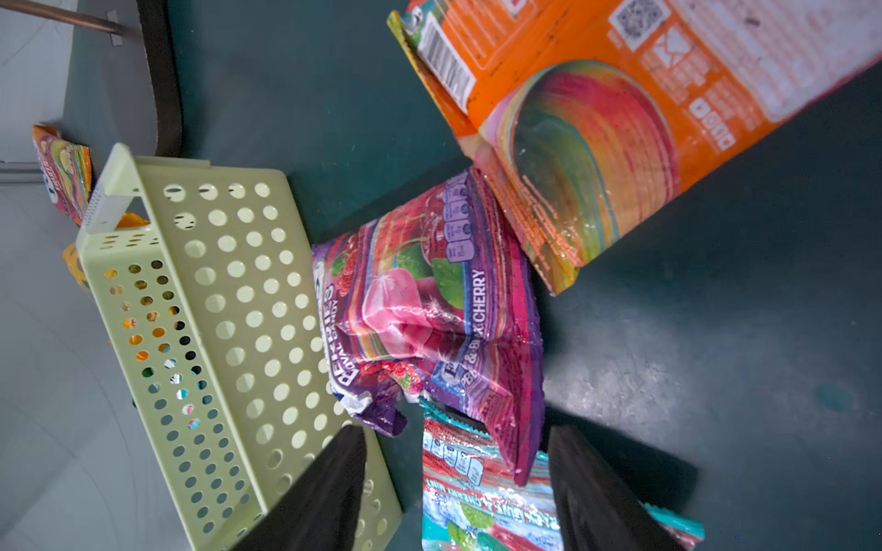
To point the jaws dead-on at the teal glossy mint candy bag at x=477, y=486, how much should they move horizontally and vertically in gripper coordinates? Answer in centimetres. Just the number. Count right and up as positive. 1.3, -8.2
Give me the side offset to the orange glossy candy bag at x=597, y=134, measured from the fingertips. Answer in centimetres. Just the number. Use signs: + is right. 4.8
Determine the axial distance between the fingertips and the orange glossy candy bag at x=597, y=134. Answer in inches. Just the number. 2.0
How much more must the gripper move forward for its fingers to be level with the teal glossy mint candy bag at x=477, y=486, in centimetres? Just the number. 3.6
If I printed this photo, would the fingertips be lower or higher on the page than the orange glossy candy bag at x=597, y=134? lower
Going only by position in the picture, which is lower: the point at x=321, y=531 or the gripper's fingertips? the point at x=321, y=531
